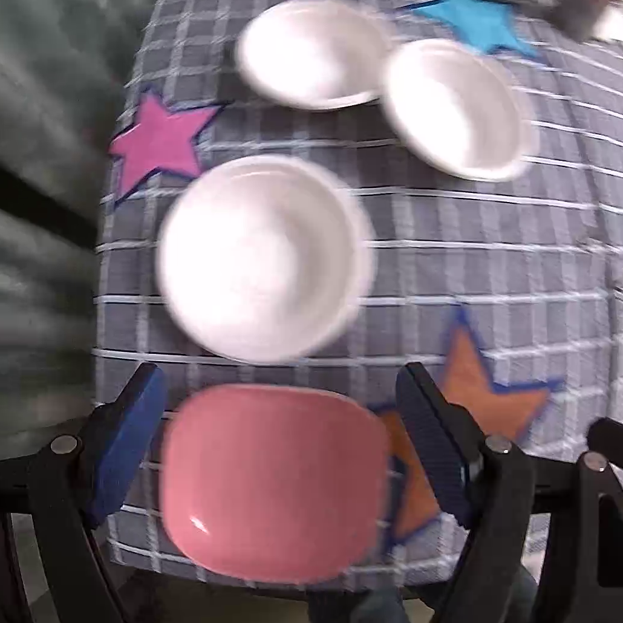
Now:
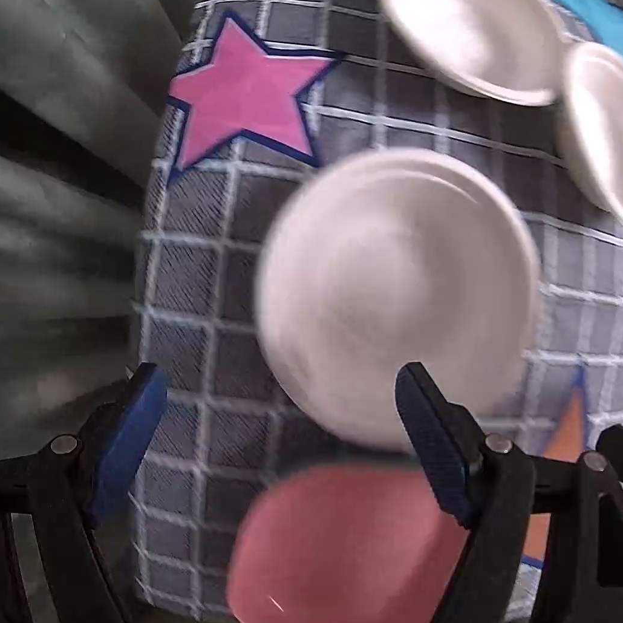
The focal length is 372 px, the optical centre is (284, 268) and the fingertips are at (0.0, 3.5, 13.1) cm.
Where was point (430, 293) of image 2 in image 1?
[297, 260]
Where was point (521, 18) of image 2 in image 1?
[361, 39]
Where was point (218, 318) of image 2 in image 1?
[147, 296]
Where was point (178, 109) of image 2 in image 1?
[115, 161]
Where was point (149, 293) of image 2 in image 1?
[103, 286]
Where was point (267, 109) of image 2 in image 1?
[173, 151]
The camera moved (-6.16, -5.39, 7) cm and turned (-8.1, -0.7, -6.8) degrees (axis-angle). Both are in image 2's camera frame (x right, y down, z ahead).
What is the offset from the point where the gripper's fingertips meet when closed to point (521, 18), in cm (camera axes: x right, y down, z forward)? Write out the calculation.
Match in image 1: (361, 39)
Lens distortion: too large to triangulate
Depth ≈ 16.4 cm
Right of the camera ≈ 15.5 cm
Down from the camera ≈ -16.3 cm
Offset = (right, down, depth) - fingertips = (15.5, -16.3, 16.4) - (0.0, 3.5, 13.1) = (15.5, -19.8, 3.3) cm
Between the fingers? no
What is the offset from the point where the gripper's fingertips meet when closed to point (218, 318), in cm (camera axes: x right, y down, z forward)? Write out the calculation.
Match in image 1: (147, 296)
Lens distortion: small
Corrected for the turn = (147, 296) rotated by (8.1, 0.7, 6.8) degrees = (153, 227)
Shift in y = 227 - 318 = -91 px
Pixels from centre = 227 - 268 = -41 px
Depth = (focal length * move down - pixels from centre * move ahead) / shift = (372 * (-5.39) - (-41) * 7) / (-91) = (-2005.08 - (-287)) / (-91) = -1718.08 / (-91) = 18.9 cm
Right of the camera = (x - centre x) * depth / focal length = (218 - 284) * 18.9 / 372 = -3.4 cm
Down from the camera = (y - centre y) * depth / focal length = (318 - 268) * 18.9 / 372 = 2.5 cm
Offset = (right, down, depth) - fingertips = (-3.4, 2.5, 18.9) - (0.0, 3.5, 13.1) = (-3.4, -1.0, 5.8) cm
Between the fingers? no
